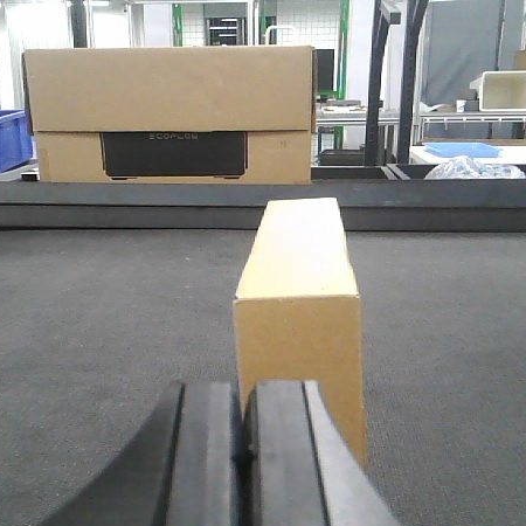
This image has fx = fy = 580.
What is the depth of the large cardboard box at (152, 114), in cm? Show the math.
Physical size ≈ 45.6 cm
Edge pixels: (30, 114), (312, 114)
Size in the image = 312 − 30 = 282 px
Depth = focal length × physical size / size in the image = 580 × 45.6 / 282 = 93.8 cm
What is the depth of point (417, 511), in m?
0.33
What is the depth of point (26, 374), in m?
0.49
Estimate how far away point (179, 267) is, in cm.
77.3
